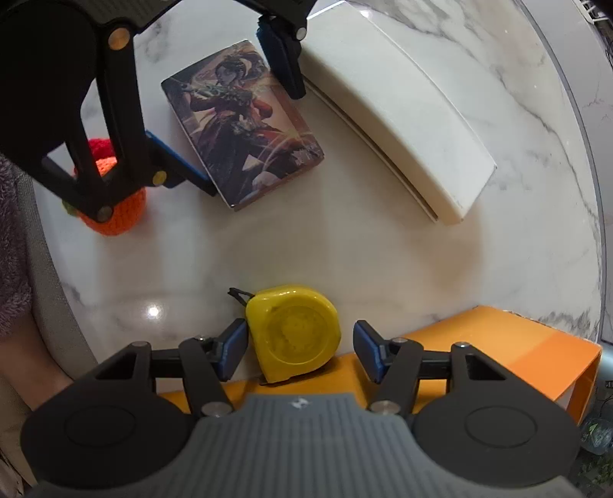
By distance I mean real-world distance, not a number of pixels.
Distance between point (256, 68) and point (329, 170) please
~0.075 meters

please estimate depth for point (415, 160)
~0.146 meters

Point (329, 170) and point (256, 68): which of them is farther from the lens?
point (329, 170)

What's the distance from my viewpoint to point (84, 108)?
~0.134 meters

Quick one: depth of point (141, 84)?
~0.140 meters

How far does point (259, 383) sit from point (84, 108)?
~0.221 meters

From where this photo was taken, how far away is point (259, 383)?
~0.158 meters

